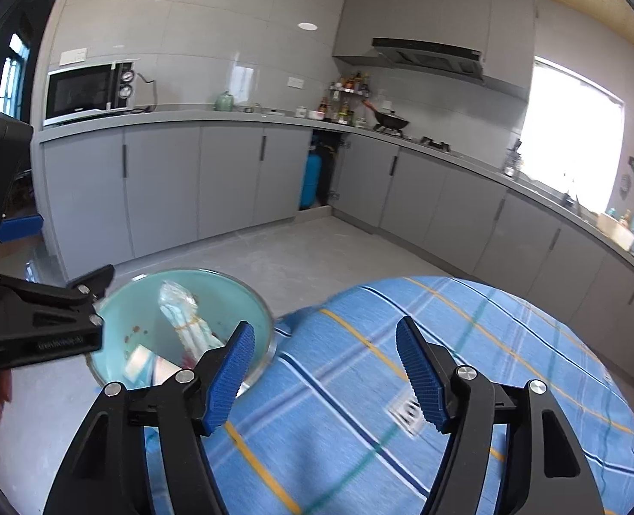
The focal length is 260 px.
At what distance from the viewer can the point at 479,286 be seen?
40.9 centimetres

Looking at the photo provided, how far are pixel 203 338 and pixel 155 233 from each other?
1133mm

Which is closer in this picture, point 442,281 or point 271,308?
point 442,281

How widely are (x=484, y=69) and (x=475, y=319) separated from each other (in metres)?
2.024

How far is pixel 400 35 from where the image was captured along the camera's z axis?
1.576 metres

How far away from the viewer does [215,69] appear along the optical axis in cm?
143.6

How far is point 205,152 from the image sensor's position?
119.8 centimetres

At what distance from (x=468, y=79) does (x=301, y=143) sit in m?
1.600

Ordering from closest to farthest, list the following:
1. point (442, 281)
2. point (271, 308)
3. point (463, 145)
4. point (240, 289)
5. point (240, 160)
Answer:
point (240, 289) < point (442, 281) < point (271, 308) < point (240, 160) < point (463, 145)

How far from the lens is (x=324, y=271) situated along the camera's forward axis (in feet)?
5.110

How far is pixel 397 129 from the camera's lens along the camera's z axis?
1965 mm

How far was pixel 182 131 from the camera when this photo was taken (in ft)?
3.419

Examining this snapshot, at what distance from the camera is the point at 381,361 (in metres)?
0.249

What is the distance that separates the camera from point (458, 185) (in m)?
1.552

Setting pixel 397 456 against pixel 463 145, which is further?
pixel 463 145

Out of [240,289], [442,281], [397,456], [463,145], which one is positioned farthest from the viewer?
[463,145]

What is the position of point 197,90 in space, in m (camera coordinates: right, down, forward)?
(-0.834, -1.154, 1.438)

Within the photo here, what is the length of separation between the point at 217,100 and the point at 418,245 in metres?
1.839

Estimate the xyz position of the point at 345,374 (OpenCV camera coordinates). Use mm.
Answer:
(26, 108, 227)

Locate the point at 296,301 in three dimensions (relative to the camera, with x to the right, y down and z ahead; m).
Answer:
(-0.099, 0.214, 1.276)

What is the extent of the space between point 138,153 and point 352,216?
1701 mm

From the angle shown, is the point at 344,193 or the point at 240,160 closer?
the point at 240,160

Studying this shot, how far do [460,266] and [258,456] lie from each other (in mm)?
1893
